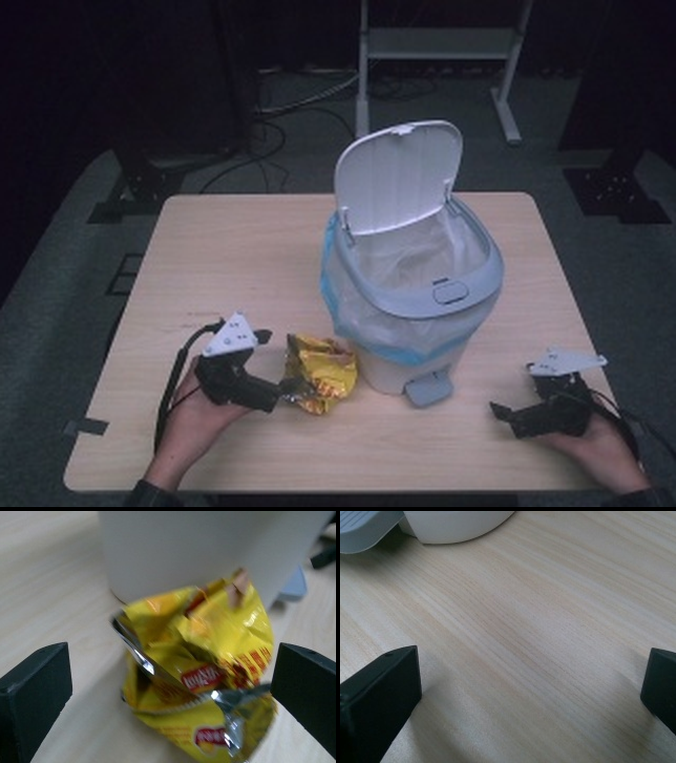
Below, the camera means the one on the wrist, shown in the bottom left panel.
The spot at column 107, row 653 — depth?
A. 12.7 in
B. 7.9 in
B

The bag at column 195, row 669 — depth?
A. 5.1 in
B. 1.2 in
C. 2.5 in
A

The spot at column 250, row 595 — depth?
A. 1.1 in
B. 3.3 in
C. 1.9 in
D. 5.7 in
D

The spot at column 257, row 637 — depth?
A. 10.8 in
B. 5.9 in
B

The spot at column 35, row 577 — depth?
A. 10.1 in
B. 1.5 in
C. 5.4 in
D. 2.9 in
A

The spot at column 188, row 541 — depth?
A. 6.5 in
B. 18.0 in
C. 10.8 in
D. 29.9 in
A

